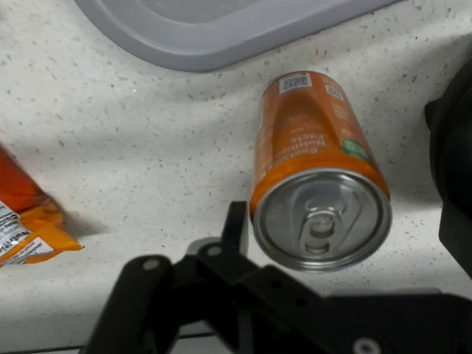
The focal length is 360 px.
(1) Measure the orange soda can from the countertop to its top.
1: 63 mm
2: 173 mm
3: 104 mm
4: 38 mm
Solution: 3
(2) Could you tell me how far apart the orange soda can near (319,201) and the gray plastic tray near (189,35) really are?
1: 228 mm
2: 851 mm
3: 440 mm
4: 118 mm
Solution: 4
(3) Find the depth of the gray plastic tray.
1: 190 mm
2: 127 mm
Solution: 1
